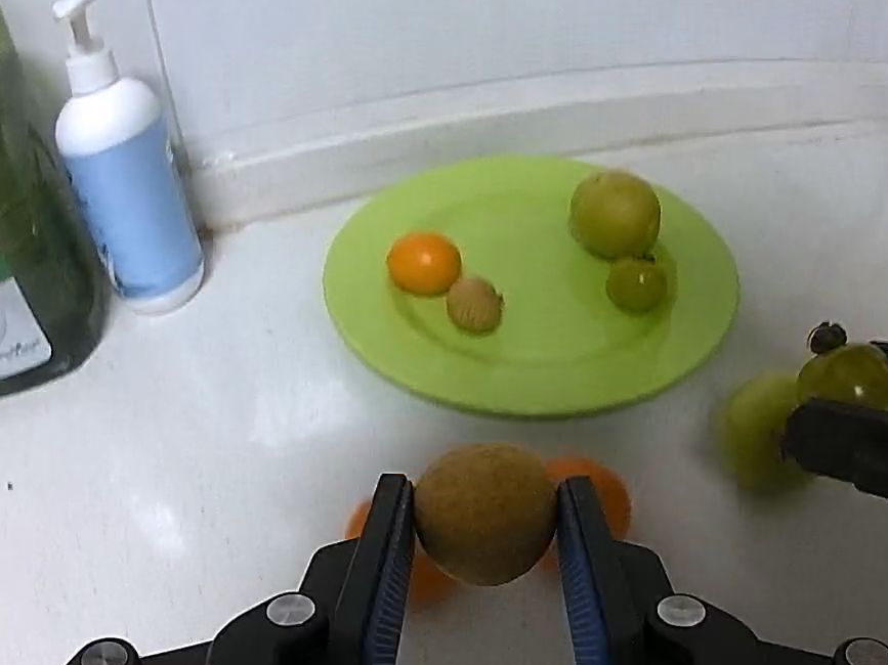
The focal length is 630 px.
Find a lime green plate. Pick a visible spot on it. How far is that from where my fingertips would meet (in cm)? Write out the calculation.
Where the fingertips would meet: at (483, 498), depth: about 13.1 cm
Lime green plate: at (568, 352), depth: about 29.9 cm
Ahead = object depth - fingertip depth = 29.9 - 13.1 = 16.8 cm
Right of the fingertips: about 4.1 cm
Down from the fingertips: about -2.6 cm
Straight-line distance = sqrt(ahead^2 + right^2 + down^2) = sqrt(16.8^2 + 4.1^2 + (-2.6)^2) = 17.5 cm
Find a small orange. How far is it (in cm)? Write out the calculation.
Location: (426, 260)
Edges: (386, 263), (461, 263)
Size in the image = 461 - 386 = 75 px
Physical size: about 3.8 cm
Depth = focal length * physical size / size in the image = 630 * 3.8 / 75 = 31.9 cm
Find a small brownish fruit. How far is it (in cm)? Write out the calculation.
Location: (482, 499)
Edges: (416, 514), (553, 514)
Size in the image = 553 - 416 = 137 px
Physical size: about 2.5 cm
Depth = focal length * physical size / size in the image = 630 * 2.5 / 137 = 11.5 cm
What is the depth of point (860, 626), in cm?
19.1
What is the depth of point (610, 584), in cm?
8.7
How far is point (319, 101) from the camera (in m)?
0.383
